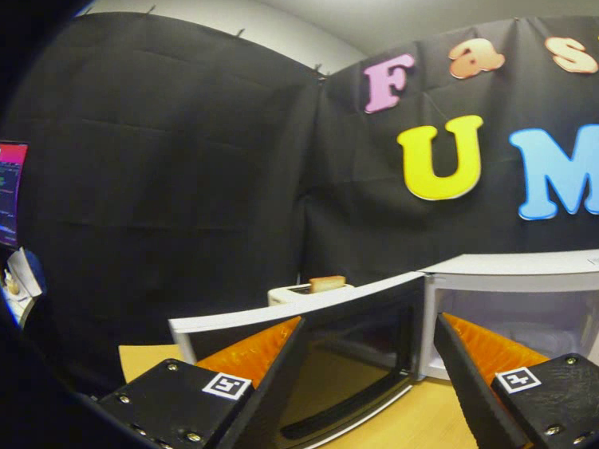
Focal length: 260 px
measured depth of the surface at 300,165 = 110 centimetres.
measured depth of the surface at 320,215 = 103 centimetres.
measured depth of the surface at 238,48 = 96 centimetres.
measured depth of the surface at 323,180 = 104 centimetres.
